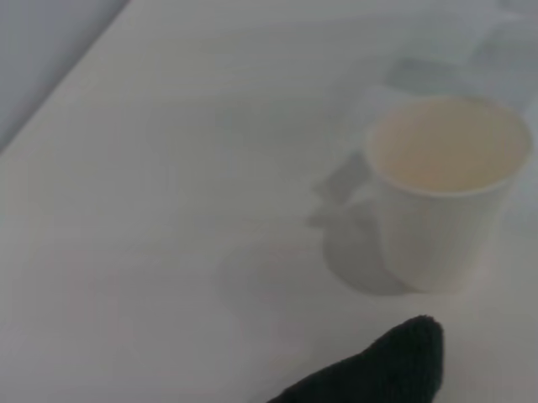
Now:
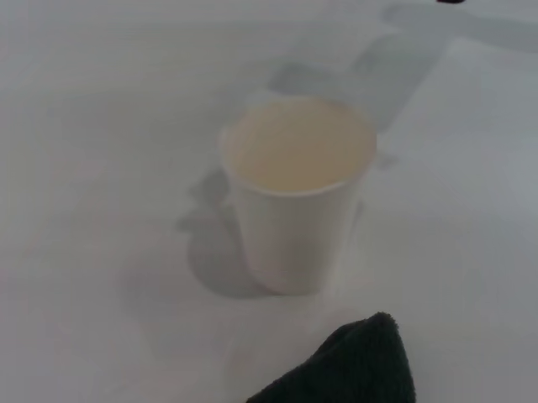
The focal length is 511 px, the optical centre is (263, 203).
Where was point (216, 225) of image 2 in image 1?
[347, 223]
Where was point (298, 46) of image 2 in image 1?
[412, 40]
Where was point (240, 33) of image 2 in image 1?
[351, 30]
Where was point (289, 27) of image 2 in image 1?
[401, 21]
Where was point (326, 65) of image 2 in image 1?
[444, 58]
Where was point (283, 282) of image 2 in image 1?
[424, 281]
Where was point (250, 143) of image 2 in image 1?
[390, 145]
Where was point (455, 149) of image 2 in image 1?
out of view
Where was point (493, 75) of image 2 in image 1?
out of view
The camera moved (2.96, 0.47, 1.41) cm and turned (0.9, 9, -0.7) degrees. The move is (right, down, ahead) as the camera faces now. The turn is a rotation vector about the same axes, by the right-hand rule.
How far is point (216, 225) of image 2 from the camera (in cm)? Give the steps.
In image 1: (347, 223)
Lens distortion: small
With the camera's turn undone = (347, 223) rotated by (-0.9, -9, 0.7) degrees = (266, 231)
Shift in x = 266 - 216 = 50 px
Pixels from centre = 266 - 263 = 3 px
Depth = (focal length * move right - pixels from centre * move ahead) / shift = (511 * 2.96 - 3 * 1.41) / 50 = (1512.56 - 4.23) / 50 = 1508.33 / 50 = 30.2 cm
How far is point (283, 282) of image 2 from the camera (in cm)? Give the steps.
In image 1: (424, 281)
Lens distortion: small
With the camera's turn undone = (424, 281) rotated by (-0.9, -9, 0.7) degrees = (339, 288)
Shift in x = 339 - 283 = 56 px
Pixels from centre = 339 - 263 = 76 px
Depth = (focal length * move right - pixels from centre * move ahead) / shift = (511 * 2.96 - 76 * 1.41) / 56 = (1512.56 - 107.16) / 56 = 1405.4 / 56 = 25.1 cm
